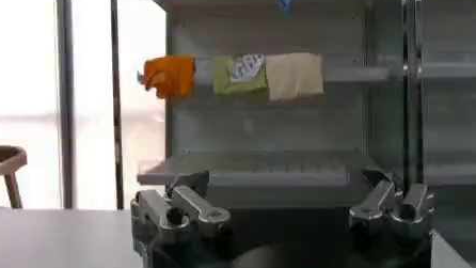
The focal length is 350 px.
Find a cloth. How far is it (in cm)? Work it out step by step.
Pixel: (294, 69)
Edge pixels: (267, 77), (321, 74)
Apparent span = √((321 - 267)² + (77 - 74)²) = 54 px
Actual span ≈ 18.8 cm
Distance from the camera = focal length × actual span / apparent span = 350 × 18.8 / 54 = 121.9 cm
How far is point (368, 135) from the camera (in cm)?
156.6
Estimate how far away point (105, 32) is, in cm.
192.3
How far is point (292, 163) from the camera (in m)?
1.386
